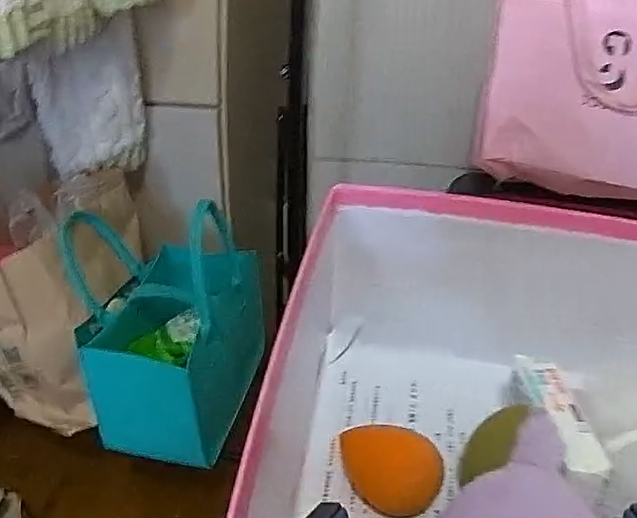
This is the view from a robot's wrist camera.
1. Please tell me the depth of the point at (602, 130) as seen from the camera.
Approx. 82.3 cm.
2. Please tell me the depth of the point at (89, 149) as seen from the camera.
Approx. 110.7 cm.
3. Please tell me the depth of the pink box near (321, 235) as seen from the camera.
Approx. 34.0 cm.
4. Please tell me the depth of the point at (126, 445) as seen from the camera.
Approx. 97.4 cm.
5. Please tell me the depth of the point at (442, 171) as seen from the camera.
Approx. 103.9 cm.
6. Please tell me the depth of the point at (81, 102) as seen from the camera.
Approx. 106.8 cm.
